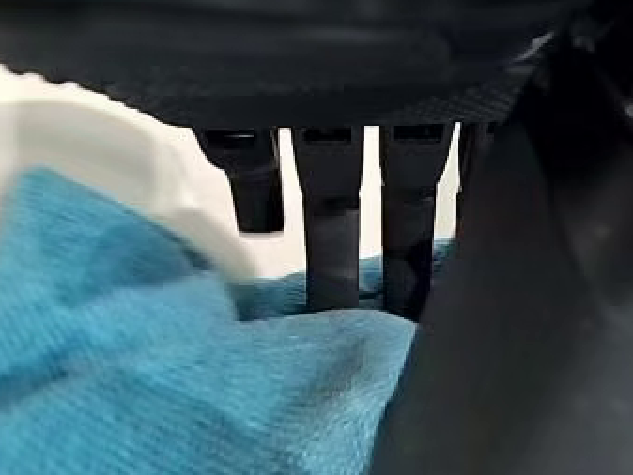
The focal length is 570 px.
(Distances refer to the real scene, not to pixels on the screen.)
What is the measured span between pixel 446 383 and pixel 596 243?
2.8cm

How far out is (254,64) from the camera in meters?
0.066

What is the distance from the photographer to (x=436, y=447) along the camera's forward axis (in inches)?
2.88

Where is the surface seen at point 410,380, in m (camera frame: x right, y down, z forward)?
(0.013, 0.019, 0.079)

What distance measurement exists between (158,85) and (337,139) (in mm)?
44

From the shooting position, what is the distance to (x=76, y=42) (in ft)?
0.204

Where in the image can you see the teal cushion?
[117,417]

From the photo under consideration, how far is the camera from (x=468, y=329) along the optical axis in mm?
68

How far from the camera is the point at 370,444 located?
0.301ft

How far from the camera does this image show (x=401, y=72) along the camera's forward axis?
0.217 ft

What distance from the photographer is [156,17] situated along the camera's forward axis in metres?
0.058

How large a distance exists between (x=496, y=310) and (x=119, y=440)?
6.1 centimetres

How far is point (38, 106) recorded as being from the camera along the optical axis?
152 mm

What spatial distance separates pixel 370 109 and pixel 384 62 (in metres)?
0.017

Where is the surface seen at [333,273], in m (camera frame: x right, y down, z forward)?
(0.004, 0.008, 0.137)
